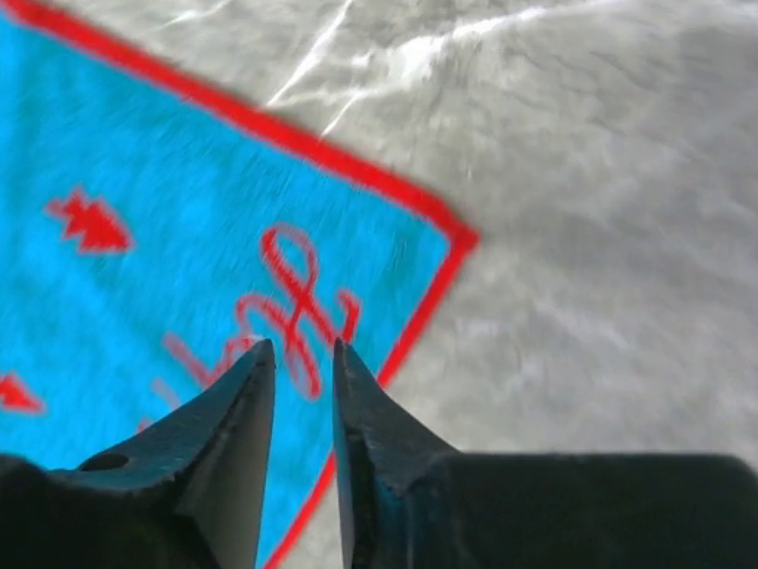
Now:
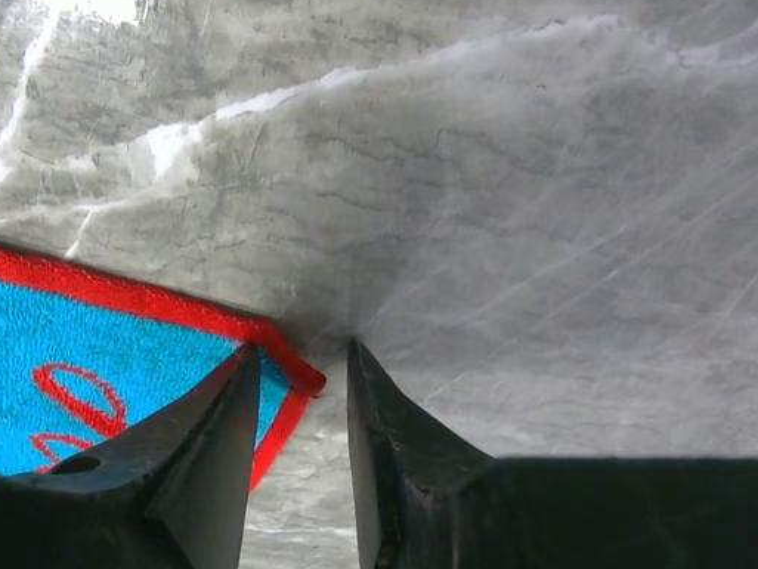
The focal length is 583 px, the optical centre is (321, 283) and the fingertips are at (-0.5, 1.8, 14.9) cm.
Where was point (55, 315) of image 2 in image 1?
[297, 180]
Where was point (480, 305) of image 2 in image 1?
[599, 196]
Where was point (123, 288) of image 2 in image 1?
[352, 160]
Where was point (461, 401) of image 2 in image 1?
[575, 294]
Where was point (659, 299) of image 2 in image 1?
[730, 200]
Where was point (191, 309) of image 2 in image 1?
[394, 182]
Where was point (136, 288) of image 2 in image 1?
[361, 161]
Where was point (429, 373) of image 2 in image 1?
[554, 261]
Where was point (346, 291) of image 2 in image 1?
[506, 174]
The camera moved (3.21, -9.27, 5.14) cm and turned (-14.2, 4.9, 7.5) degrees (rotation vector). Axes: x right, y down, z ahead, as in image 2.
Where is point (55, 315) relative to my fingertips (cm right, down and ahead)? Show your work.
Same point in image 1: (297, 180)
Lens distortion: small
Without the rotation = (297, 180) rotated by (14.2, -4.9, -7.5) degrees = (218, 27)
Disparity in y = 27 − 315 = -288 px
Pixels from centre = 27 − 283 = -256 px
Depth = (focal length × move down − pixels from centre × move ahead) / disparity = (583 × (-9.27) − (-256) × 5.14) / (-288) = (-5404.41 − (-1315.84)) / (-288) = -4088.57 / (-288) = 14.2 cm
Right of the camera = (x − centre x) × depth / focal length = (55 − 321) × 14.2 / 583 = -6.5 cm
Down from the camera = (y − centre y) × depth / focal length = (315 − 283) × 14.2 / 583 = 0.8 cm
From the fingertips = (right, down, depth) − fingertips = (-6.5, 0.8, 14.2) − (-0.5, 1.8, 14.9) = (-6.0, -1.0, -0.7) cm
Is that point where the fingertips would close? no
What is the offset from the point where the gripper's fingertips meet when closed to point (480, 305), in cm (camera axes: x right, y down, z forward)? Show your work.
Same point in image 1: (599, 196)
Lens distortion: small
Without the rotation = (599, 196) rotated by (14.2, -4.9, -7.5) degrees = (535, 11)
Disparity in y = 11 − 305 = -294 px
Pixels from centre = 11 − 283 = -272 px
Depth = (focal length × move down − pixels from centre × move ahead) / disparity = (583 × (-9.27) − (-272) × 5.14) / (-294) = (-5404.41 − (-1398.08)) / (-294) = -4006.33 / (-294) = 13.6 cm
Right of the camera = (x − centre x) × depth / focal length = (480 − 321) × 13.6 / 583 = 3.7 cm
Down from the camera = (y − centre y) × depth / focal length = (305 − 283) × 13.6 / 583 = 0.5 cm
From the fingertips = (right, down, depth) − fingertips = (3.7, 0.5, 13.6) − (-0.5, 1.8, 14.9) = (4.2, -1.3, -1.3) cm
Is that point where the fingertips would close? no
